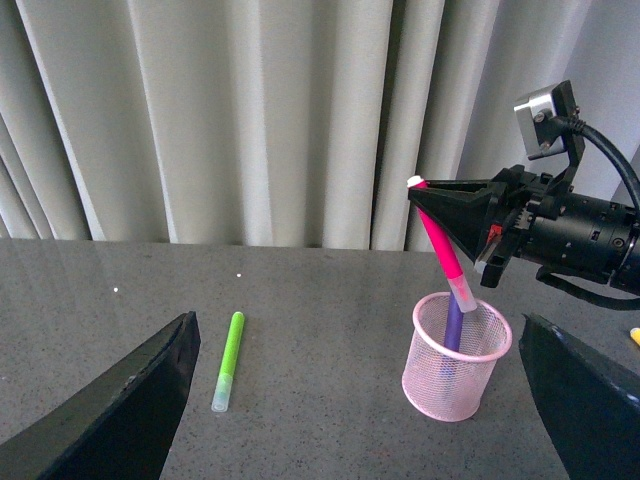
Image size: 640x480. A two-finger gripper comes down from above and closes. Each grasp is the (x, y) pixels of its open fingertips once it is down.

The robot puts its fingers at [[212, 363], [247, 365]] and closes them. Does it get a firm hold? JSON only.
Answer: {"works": true}

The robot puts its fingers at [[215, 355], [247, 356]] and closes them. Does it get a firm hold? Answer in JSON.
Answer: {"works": true}

